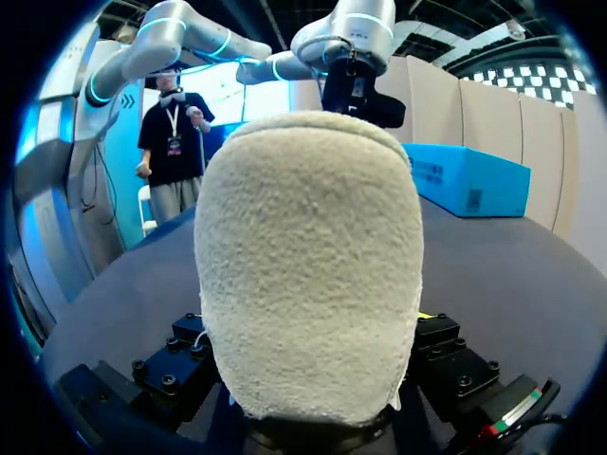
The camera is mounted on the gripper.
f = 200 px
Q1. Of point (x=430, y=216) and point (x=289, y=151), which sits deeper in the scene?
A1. point (x=430, y=216)

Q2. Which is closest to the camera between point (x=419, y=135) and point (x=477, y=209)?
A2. point (x=477, y=209)

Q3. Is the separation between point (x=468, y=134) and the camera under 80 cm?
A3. no

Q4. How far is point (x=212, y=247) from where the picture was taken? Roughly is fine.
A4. 5 cm

